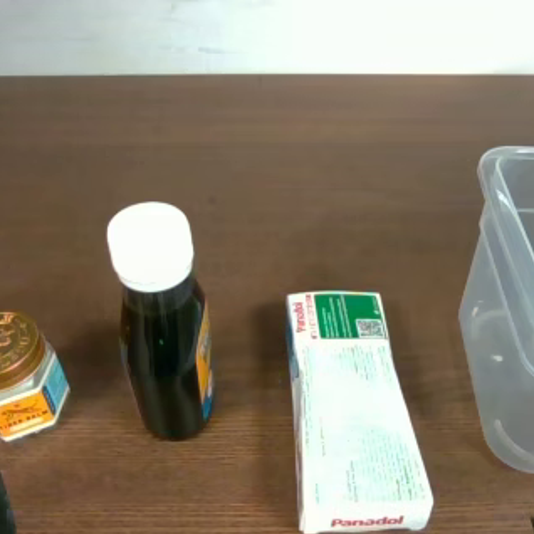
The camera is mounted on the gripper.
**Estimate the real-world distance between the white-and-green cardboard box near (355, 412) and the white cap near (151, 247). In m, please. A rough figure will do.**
Roughly 0.11 m.

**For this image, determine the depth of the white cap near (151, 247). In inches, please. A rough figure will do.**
Its depth is about 8 in.

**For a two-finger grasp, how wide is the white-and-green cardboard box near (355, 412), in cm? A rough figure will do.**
Best guess: 5 cm.

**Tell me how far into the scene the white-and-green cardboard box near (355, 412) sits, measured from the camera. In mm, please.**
Approximately 240 mm.

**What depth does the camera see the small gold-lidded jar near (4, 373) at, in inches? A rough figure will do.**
The camera is 9 in from the small gold-lidded jar near (4, 373).

